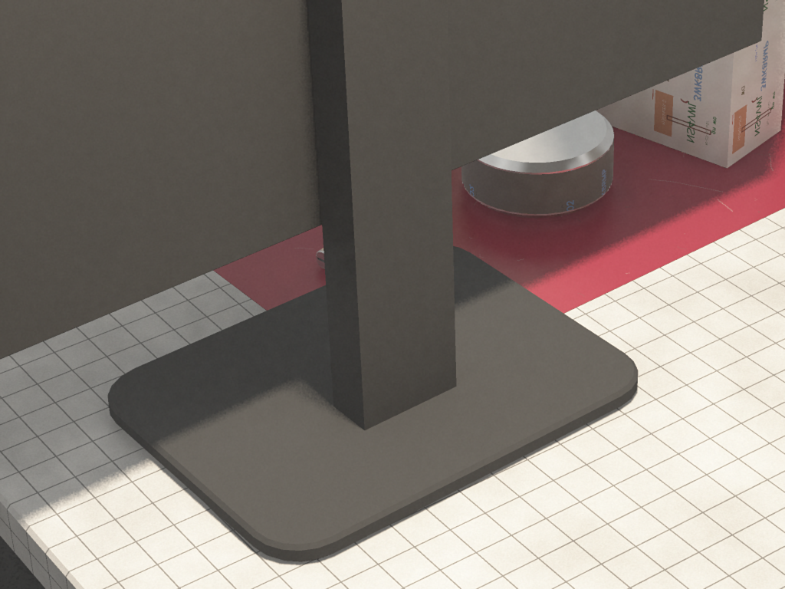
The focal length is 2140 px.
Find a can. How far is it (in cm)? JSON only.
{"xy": [546, 171], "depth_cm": 115.7}
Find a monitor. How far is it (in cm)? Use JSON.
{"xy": [286, 149], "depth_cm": 93.6}
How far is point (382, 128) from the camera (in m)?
0.929
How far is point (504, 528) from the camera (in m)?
0.958
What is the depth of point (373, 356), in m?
0.987
